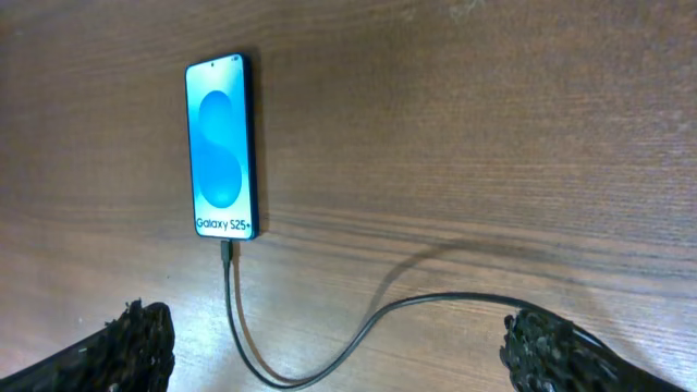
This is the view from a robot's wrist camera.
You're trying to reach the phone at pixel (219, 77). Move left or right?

left

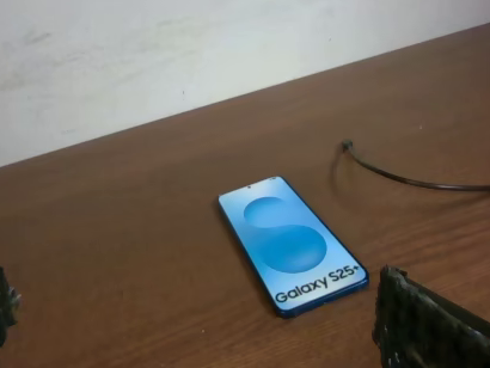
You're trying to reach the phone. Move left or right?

right

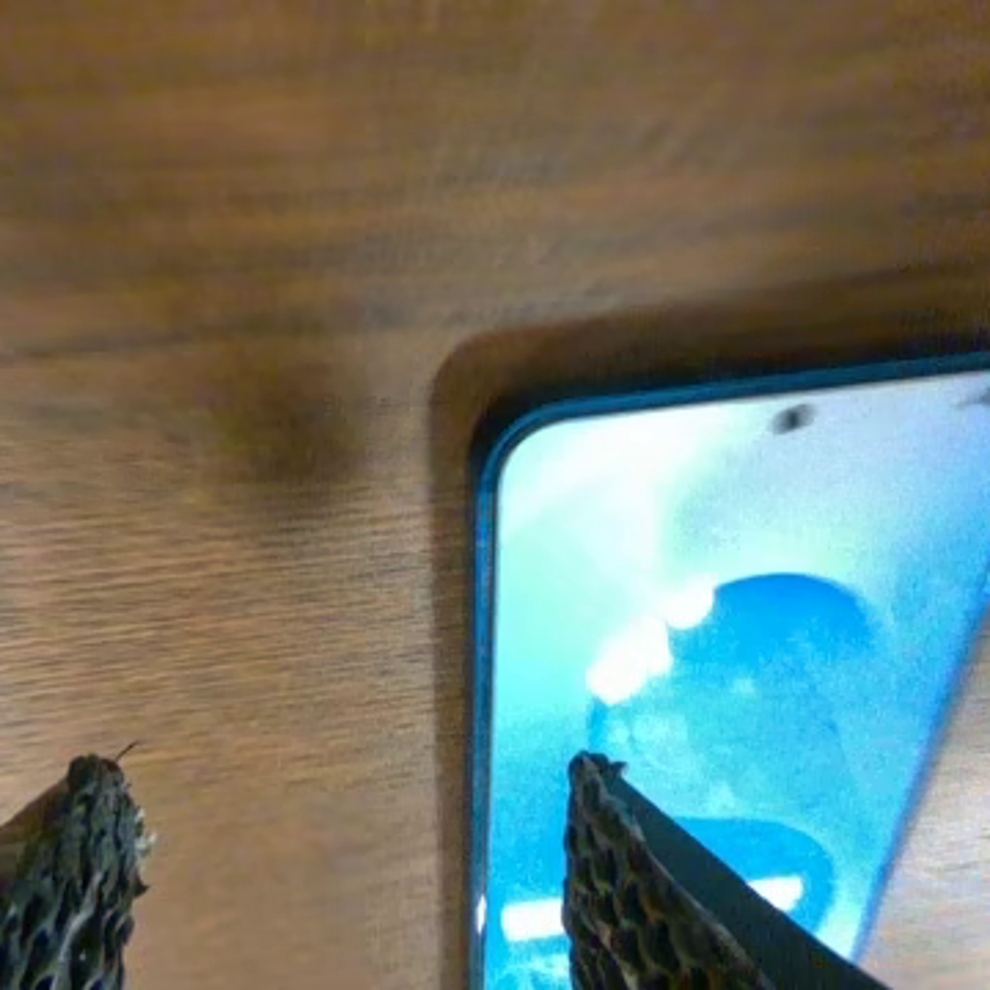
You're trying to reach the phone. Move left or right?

right

